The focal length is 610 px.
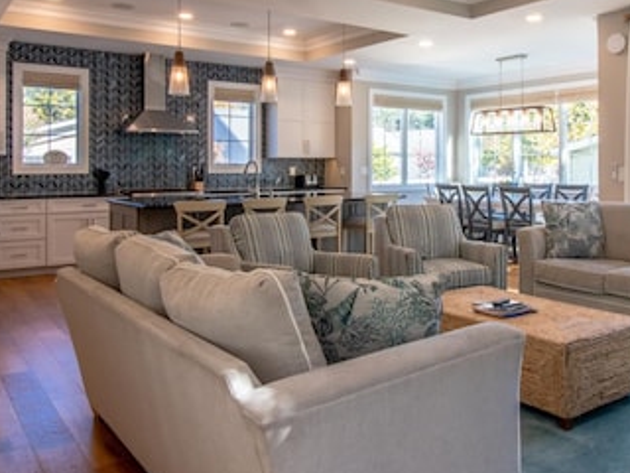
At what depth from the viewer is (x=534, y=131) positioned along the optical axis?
7.23m

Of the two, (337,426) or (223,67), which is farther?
(223,67)

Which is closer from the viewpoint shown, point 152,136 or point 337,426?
point 337,426

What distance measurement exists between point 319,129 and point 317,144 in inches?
9.2

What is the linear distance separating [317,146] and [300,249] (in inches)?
184

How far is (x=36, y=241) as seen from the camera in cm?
702

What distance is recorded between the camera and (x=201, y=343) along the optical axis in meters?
1.68

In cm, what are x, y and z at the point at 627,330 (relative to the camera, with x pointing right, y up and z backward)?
(154, -46, -291)

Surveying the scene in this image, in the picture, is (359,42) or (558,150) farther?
(558,150)

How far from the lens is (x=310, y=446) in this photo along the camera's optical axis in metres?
1.38

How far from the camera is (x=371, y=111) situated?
8971 mm

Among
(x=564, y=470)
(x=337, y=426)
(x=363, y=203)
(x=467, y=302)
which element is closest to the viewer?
(x=337, y=426)

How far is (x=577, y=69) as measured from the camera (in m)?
8.19

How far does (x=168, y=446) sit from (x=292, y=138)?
6.85 meters

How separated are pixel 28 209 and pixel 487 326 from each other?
20.8 feet

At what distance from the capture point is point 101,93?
293 inches

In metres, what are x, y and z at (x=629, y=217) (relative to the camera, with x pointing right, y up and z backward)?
(2.48, 0.15, -4.57)

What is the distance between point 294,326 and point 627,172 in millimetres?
4722

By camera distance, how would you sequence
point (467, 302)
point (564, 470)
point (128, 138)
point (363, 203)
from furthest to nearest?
point (128, 138), point (363, 203), point (467, 302), point (564, 470)

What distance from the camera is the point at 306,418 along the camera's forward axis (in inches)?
53.8

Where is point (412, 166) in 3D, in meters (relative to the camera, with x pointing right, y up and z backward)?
(1.61, 1.15, -9.69)

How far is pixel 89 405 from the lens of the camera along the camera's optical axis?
3282 millimetres

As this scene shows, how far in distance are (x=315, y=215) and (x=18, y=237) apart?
3.35m
